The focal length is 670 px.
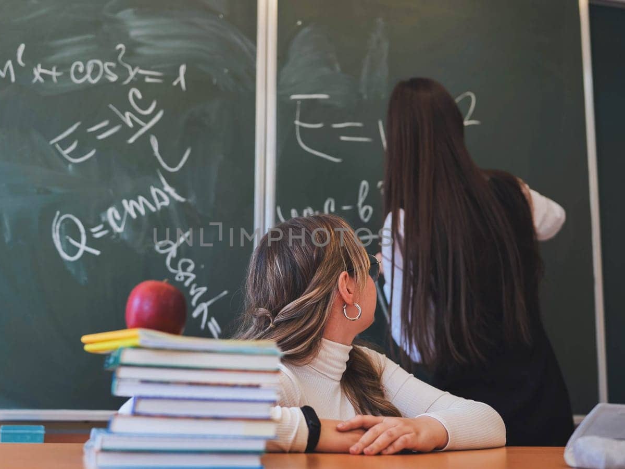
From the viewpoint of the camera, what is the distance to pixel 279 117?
6.78 feet

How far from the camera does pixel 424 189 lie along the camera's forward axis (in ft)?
6.41

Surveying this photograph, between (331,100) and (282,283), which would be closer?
(282,283)

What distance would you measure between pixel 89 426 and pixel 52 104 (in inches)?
36.6

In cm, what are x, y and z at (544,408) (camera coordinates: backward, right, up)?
(-176, 59, -44)

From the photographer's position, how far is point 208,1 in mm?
2087

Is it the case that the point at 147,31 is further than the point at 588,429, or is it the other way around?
the point at 147,31

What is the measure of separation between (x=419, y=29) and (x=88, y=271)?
1.31 meters

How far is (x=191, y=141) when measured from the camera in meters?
2.00

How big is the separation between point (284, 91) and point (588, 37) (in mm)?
1098

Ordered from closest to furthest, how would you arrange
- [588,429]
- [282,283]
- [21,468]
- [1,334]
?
[21,468] < [588,429] < [282,283] < [1,334]

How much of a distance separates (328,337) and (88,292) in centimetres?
88

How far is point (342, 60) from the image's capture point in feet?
7.10

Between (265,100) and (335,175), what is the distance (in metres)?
0.31

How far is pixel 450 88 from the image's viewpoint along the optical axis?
2.24m

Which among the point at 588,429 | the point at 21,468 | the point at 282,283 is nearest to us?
the point at 21,468

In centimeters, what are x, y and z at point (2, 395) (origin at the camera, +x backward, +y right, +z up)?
(-177, -83, -43)

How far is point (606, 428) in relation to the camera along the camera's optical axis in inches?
35.8

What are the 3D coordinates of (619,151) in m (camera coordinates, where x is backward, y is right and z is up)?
(-2.37, 1.04, 0.28)

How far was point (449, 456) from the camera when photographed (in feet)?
3.43

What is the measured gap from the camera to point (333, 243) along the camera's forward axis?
131cm

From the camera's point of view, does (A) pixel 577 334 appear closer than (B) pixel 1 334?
No

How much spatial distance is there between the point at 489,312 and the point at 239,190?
0.79m
